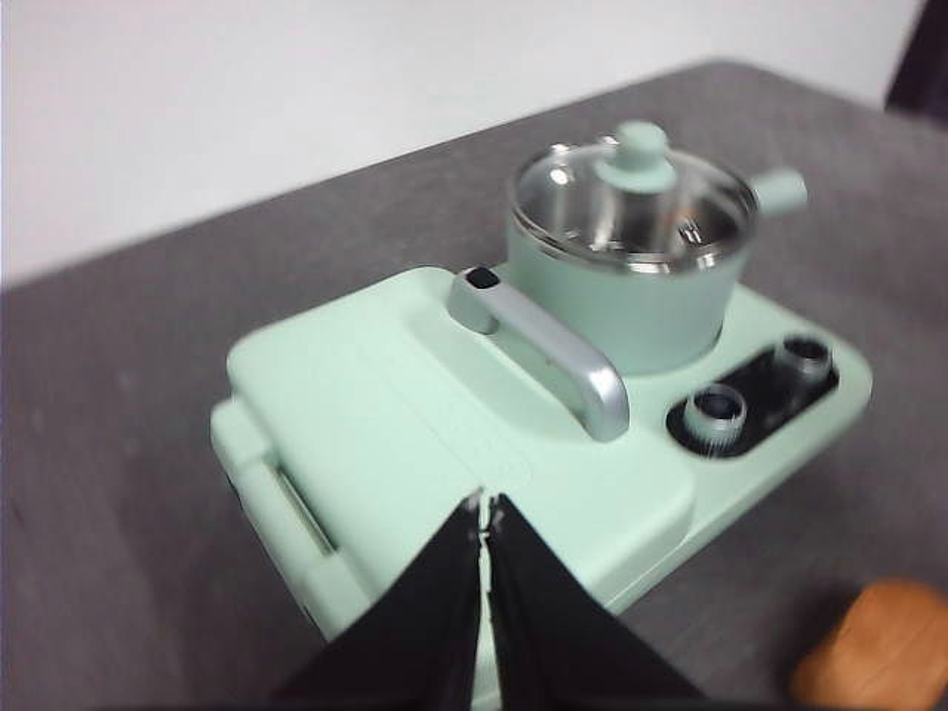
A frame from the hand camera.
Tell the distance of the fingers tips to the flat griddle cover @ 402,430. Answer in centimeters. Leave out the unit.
24.8
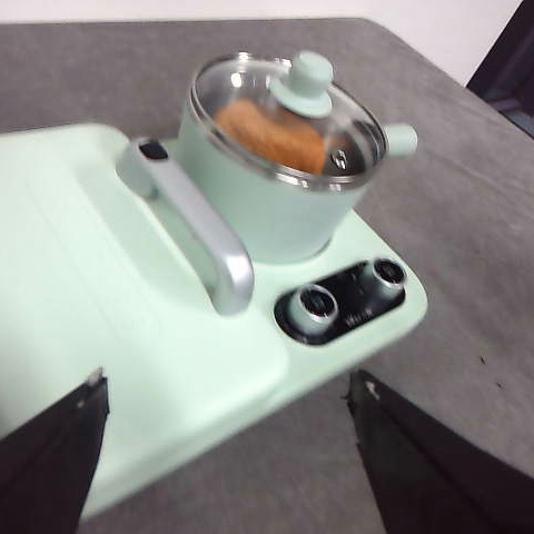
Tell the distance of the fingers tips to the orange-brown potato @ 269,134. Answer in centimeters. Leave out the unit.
28.3
